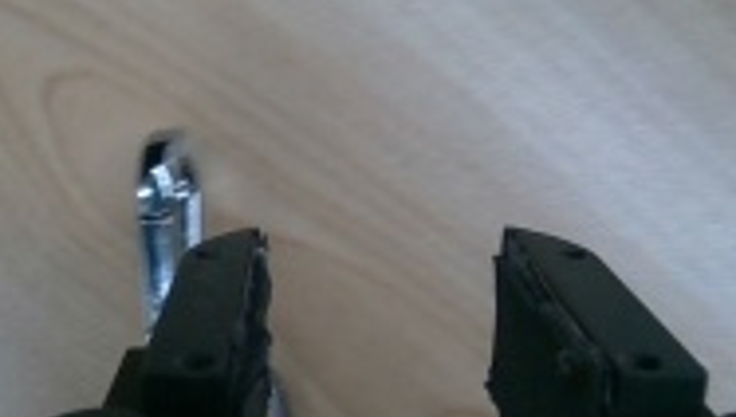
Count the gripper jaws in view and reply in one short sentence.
There are two gripper jaws in view.
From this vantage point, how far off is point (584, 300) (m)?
0.087
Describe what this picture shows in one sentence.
A shiny, narrow metal object lies on a light wood-grain surface, partly hidden behind the left one of two black gripper jaws.
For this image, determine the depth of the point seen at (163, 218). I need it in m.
0.159
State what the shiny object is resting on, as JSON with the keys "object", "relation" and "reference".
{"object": "shiny metal object", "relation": "on", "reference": "light wood-grain surface"}
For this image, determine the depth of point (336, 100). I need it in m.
0.165
